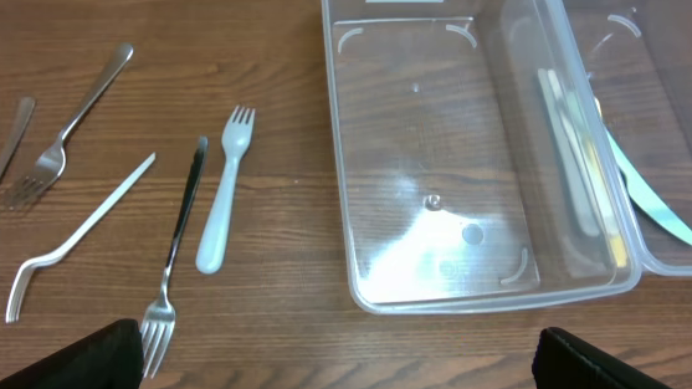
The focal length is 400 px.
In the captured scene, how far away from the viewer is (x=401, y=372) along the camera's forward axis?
1.021ft

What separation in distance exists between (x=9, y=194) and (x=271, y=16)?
0.967ft

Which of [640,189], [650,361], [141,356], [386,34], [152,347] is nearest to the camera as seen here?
[141,356]

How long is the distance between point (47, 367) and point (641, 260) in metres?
0.302

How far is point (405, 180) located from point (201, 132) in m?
0.193

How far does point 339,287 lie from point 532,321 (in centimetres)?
16.1

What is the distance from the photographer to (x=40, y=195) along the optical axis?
1.119ft

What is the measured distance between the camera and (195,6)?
422 millimetres

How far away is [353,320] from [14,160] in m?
0.329

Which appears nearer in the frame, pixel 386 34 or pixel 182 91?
pixel 182 91

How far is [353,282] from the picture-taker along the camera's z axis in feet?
1.082

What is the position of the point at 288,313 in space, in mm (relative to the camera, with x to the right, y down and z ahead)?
(-46, 95, 321)

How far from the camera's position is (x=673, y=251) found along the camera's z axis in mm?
360

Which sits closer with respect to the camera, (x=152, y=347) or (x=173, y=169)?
(x=152, y=347)

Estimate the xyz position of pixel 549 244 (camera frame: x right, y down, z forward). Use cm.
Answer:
(17.8, 4.4, 35.4)

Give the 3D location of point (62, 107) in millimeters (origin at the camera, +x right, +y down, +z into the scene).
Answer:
(-266, -82, 372)

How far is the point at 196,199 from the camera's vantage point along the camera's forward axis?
349 millimetres

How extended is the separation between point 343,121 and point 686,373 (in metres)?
0.355

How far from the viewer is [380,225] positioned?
35.1 cm

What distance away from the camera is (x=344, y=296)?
1.078 ft

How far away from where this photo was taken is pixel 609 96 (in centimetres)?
41.6

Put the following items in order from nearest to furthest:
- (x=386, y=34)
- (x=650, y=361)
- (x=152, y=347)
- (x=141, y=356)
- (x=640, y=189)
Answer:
1. (x=141, y=356)
2. (x=152, y=347)
3. (x=650, y=361)
4. (x=640, y=189)
5. (x=386, y=34)

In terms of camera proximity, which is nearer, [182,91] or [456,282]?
[456,282]
